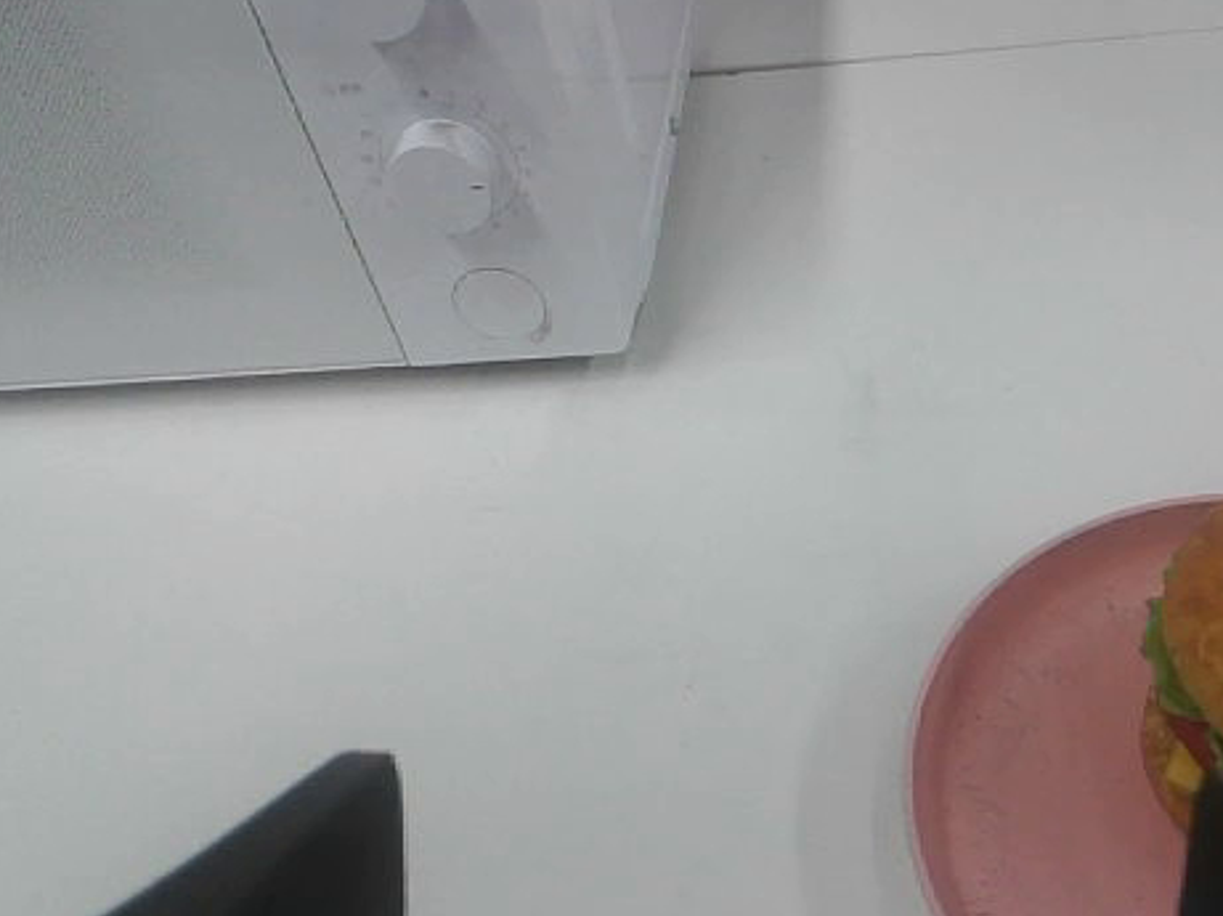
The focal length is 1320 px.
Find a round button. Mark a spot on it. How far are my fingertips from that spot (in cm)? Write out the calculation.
Where the fingertips would meet: pixel (811, 853), depth ≈ 12.0 cm
Round button: pixel (502, 306), depth ≈ 51.9 cm
Forward = object depth − fingertip depth = 51.9 − 12.0 = 39.9 cm
Right of the fingertips ≈ -12.0 cm
Down from the fingertips ≈ -11.0 cm
Straight-line distance = √(forward² + right² + down²) = √(39.9² + (-12.0)² + (-11.0)²) = 43.1 cm
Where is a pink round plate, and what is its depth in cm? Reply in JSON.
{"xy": [1051, 856], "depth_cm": 37.9}
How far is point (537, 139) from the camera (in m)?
0.464
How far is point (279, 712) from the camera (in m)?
0.454
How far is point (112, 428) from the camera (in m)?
0.563
